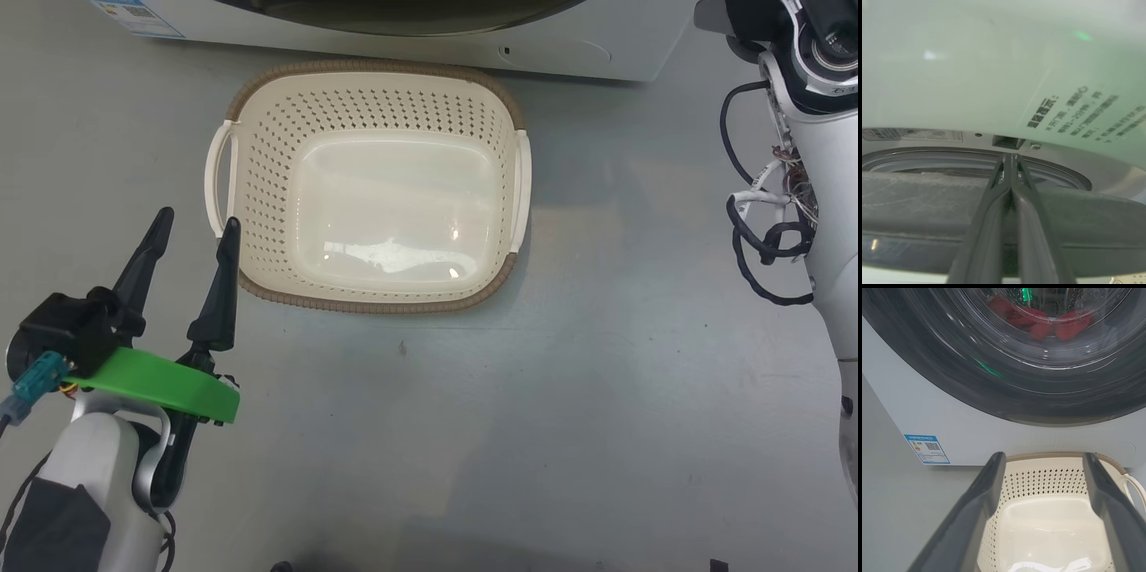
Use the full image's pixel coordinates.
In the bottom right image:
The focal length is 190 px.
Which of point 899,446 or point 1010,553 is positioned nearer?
point 1010,553

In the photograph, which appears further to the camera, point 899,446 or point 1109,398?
point 899,446

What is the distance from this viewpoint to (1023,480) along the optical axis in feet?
1.315

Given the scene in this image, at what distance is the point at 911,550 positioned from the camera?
402 millimetres

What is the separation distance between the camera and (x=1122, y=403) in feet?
0.817

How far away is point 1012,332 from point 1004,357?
0.185 ft

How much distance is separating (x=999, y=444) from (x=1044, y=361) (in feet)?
0.671

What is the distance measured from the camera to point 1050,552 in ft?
1.198

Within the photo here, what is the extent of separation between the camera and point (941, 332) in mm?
254

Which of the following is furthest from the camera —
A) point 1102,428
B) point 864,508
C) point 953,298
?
point 864,508

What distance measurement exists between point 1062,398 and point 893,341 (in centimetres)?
22.2

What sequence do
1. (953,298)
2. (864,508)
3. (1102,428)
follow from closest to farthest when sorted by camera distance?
(953,298) → (1102,428) → (864,508)

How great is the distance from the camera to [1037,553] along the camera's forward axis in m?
0.368

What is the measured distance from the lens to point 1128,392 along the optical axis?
0.238 meters

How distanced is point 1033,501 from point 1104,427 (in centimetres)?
22.3

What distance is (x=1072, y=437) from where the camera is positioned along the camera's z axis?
15.03 inches

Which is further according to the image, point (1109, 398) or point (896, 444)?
point (896, 444)

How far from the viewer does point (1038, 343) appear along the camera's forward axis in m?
0.292

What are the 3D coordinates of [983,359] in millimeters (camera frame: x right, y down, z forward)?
(-26, -93, 267)

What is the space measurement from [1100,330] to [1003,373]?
0.513ft

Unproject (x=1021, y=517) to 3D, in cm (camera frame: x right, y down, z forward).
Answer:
(3.6, 18.4, 41.7)

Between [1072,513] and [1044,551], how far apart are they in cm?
9.4

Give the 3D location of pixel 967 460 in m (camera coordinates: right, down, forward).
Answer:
(-0.081, 0.070, 0.482)
